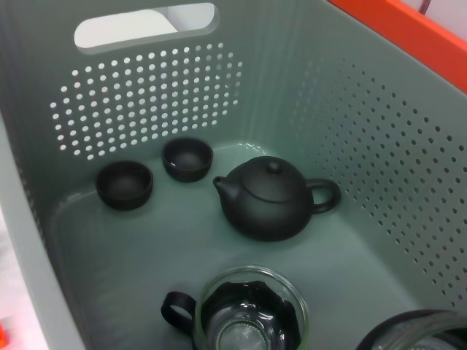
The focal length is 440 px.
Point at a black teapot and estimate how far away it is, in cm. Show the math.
Position in the image: (266, 196)
Endpoints: (259, 157), (297, 232)
Size in the image = sqrt((297 - 259)^2 + (232 - 157)^2) = 84 px
Physical size ≈ 7.3 cm
Distance = focal length * physical size / size in the image = 440 * 7.3 / 84 = 38.2 cm
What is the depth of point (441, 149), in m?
0.308
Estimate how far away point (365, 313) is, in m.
0.356
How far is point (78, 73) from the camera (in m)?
0.323
